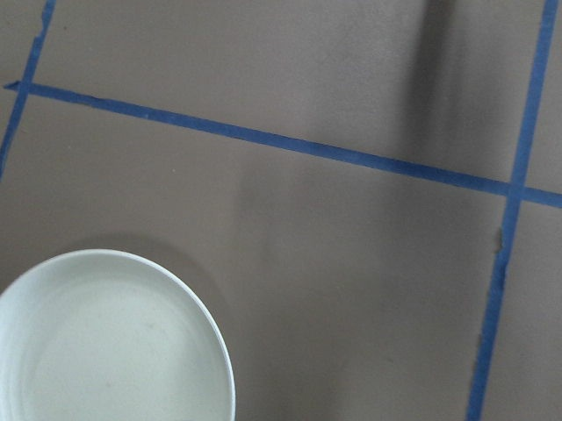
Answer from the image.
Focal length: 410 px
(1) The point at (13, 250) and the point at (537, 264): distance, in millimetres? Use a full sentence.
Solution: The distance separating the point at (13, 250) and the point at (537, 264) is roughly 407 millimetres.
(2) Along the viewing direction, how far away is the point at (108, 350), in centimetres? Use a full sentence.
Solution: The point at (108, 350) is at a depth of 31.3 centimetres.
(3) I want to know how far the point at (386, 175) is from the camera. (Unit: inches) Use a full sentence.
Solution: The point at (386, 175) appears at a camera distance of 12.1 inches.
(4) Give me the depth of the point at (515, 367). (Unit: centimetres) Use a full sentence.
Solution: From where the picture was taken, the point at (515, 367) is about 28.5 centimetres away.
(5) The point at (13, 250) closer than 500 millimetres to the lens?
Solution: yes
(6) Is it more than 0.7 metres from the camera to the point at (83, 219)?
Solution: no
